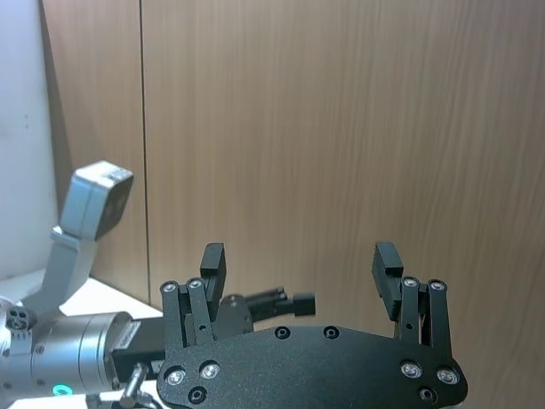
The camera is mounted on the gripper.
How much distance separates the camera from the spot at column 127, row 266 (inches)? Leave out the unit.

31.0

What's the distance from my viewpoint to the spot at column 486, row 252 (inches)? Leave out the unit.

15.0

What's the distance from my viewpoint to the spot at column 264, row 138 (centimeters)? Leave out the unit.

52.0

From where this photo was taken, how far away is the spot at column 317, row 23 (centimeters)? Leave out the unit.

45.2

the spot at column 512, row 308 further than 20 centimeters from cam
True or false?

true

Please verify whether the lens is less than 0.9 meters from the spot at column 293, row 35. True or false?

true

